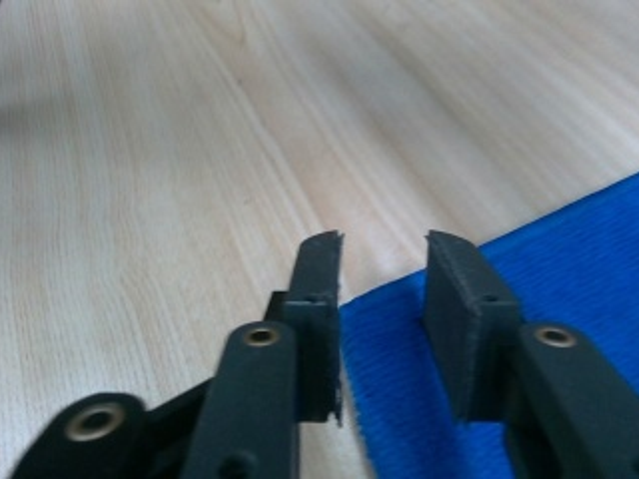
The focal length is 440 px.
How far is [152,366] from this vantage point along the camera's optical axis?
13.0cm

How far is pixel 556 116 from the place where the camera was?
164 millimetres

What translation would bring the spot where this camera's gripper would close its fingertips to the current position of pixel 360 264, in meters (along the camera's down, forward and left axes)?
(0.002, 0.028, 0.003)

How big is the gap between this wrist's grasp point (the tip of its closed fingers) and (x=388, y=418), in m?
0.041

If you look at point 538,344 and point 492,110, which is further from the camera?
point 492,110

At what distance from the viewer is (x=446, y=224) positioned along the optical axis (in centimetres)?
14.4

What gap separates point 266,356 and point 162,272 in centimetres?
9.2

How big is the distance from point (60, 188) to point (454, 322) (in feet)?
0.514

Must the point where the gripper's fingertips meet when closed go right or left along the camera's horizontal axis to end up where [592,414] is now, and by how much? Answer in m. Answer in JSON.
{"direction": "right", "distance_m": 0.017}

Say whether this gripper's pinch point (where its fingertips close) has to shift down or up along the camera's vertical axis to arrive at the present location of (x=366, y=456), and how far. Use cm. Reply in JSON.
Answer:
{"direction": "down", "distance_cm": 5.0}

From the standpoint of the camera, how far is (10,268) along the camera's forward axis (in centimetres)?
15.4

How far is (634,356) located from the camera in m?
0.114

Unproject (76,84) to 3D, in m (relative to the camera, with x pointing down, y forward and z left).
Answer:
(-0.070, 0.202, 0.109)

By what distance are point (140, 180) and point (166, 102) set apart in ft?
0.139

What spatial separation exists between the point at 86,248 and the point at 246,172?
61 millimetres

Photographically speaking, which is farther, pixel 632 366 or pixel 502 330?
pixel 632 366

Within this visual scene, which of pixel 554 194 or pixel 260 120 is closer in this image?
pixel 554 194

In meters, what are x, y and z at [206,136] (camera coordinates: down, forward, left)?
(-0.041, 0.177, 0.045)

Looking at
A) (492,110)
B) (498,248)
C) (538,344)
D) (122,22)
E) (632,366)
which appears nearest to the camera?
(538,344)

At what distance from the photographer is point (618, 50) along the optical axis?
0.590 feet

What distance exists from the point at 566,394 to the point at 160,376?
0.109 meters

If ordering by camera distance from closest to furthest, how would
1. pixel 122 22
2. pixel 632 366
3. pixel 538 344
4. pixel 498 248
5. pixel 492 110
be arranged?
pixel 538 344 → pixel 632 366 → pixel 498 248 → pixel 492 110 → pixel 122 22

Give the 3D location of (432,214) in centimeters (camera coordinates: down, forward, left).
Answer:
(-0.9, 14.7, -3.9)

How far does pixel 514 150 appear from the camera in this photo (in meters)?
0.157

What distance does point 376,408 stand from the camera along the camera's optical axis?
11.5 centimetres

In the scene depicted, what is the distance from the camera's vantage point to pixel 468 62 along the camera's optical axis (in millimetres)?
184

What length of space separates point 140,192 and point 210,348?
69mm
